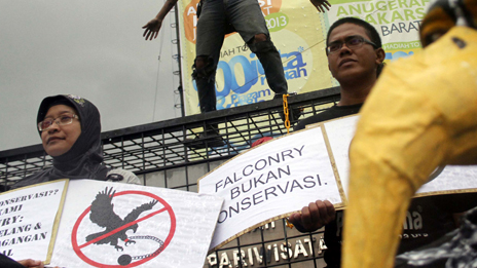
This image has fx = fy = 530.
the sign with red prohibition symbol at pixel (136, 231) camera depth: 1.66 m
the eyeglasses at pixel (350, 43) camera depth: 1.74 m
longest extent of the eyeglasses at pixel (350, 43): 0.16 m
